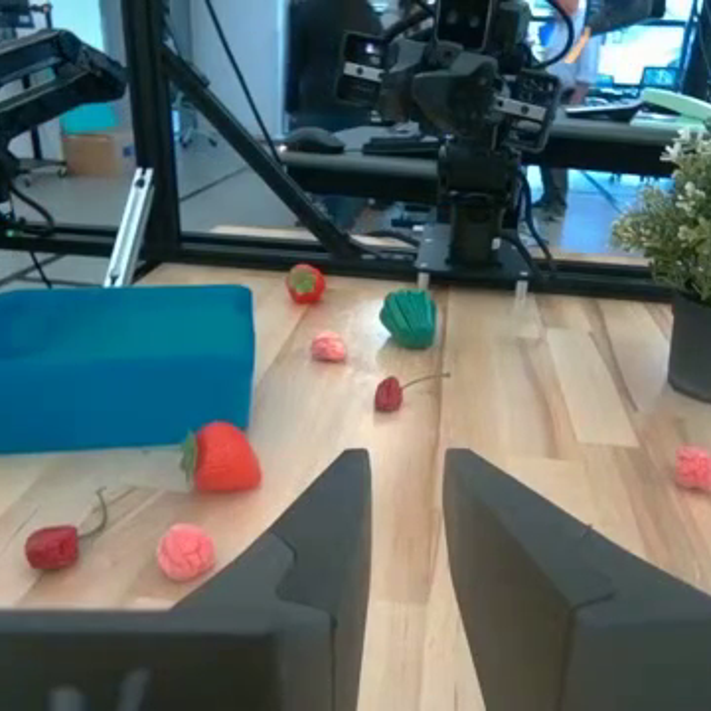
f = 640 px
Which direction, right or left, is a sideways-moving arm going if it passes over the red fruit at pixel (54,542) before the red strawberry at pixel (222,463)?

Right

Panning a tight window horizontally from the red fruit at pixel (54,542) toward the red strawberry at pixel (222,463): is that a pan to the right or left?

Right

